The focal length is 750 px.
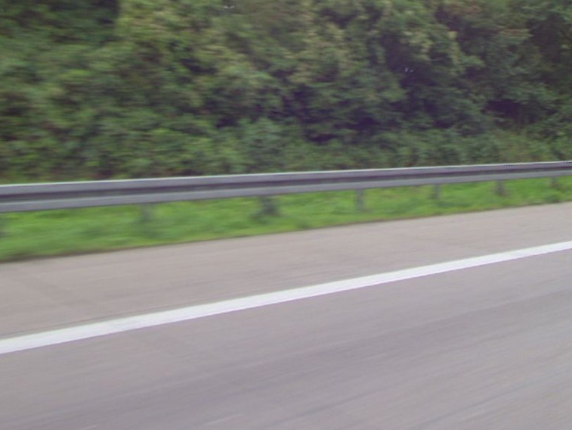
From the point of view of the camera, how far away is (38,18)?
1537 cm

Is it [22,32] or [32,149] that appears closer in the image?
[32,149]

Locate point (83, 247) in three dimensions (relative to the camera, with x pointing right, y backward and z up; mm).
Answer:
(-2342, -8818, -351)

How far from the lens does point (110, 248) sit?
29.3ft

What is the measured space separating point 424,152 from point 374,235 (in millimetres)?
8338

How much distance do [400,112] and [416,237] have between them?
12.1 m

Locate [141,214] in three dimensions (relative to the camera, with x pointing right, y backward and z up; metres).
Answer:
(-2.26, -11.85, 0.01)

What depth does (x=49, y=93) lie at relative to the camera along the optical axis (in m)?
13.4

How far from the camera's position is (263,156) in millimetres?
14946

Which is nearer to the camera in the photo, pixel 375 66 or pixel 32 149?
pixel 32 149

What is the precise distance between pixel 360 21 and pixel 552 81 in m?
12.1

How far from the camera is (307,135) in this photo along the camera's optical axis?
17456mm

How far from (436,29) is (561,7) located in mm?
6400

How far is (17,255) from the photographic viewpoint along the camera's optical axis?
829 cm

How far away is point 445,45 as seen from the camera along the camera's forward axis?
18838 millimetres

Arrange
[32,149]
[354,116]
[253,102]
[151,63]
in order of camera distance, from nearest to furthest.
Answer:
1. [32,149]
2. [151,63]
3. [253,102]
4. [354,116]

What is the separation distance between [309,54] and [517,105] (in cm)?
1285

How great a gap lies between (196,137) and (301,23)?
4991 mm

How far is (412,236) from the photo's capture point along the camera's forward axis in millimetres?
9954

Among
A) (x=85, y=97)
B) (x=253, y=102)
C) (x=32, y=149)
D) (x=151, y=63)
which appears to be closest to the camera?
(x=32, y=149)

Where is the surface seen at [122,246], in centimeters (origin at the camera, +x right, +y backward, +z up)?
(-195, -907, -34)

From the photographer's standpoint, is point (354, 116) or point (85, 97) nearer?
point (85, 97)

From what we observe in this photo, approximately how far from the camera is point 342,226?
10941 millimetres
